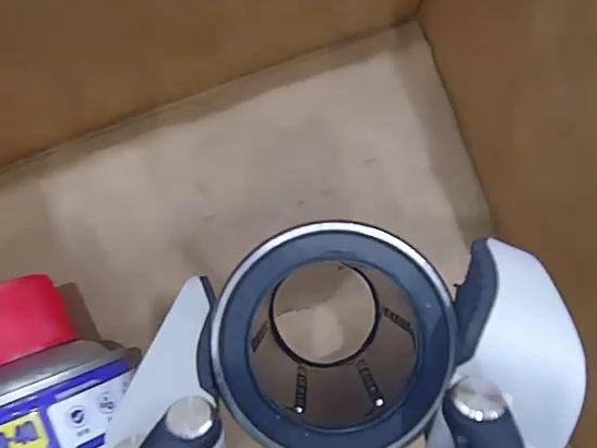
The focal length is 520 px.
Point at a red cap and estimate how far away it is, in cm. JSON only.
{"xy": [18, 318], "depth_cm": 17.8}
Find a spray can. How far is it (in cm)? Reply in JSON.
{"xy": [27, 426], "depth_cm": 16.1}
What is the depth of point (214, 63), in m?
0.196
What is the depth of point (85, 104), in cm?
19.2
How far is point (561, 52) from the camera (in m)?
0.129
